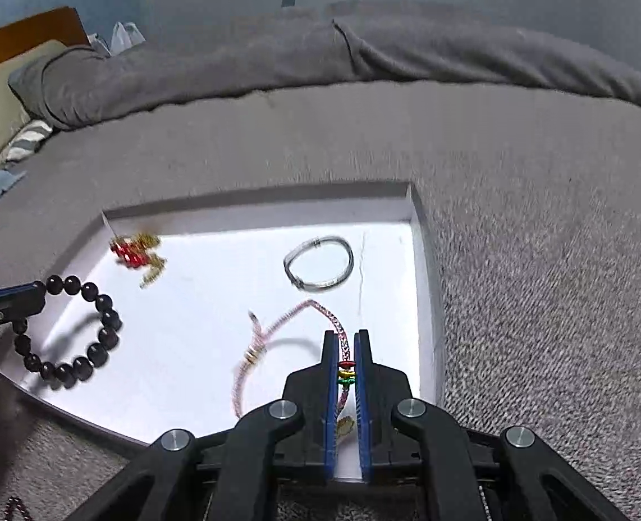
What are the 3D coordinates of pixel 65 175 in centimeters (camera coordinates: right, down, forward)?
(-48.5, -15.8, 50.7)

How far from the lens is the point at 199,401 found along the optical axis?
16.7cm

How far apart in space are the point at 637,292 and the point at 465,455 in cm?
20.9

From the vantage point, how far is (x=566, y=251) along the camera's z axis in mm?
200

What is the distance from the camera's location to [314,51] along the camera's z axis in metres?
0.579

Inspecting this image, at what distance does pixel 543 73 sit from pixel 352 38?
1.213 ft

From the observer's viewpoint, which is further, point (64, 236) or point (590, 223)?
point (64, 236)

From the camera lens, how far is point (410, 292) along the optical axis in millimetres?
198

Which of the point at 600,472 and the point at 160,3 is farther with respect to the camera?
the point at 160,3

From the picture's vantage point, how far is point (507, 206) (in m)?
0.249

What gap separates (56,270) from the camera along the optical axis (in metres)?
0.240

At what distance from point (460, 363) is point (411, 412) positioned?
0.331ft

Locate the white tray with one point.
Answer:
(420,250)

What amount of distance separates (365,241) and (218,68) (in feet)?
1.994

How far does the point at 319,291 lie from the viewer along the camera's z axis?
8.34 inches

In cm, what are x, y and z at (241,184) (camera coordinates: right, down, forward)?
(-8.1, -7.7, 34.1)

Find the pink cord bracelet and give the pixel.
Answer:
[285, 323]

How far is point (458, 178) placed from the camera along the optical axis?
29.1 cm

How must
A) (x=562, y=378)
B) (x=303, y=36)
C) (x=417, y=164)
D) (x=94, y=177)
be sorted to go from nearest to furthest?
(x=562, y=378), (x=417, y=164), (x=94, y=177), (x=303, y=36)
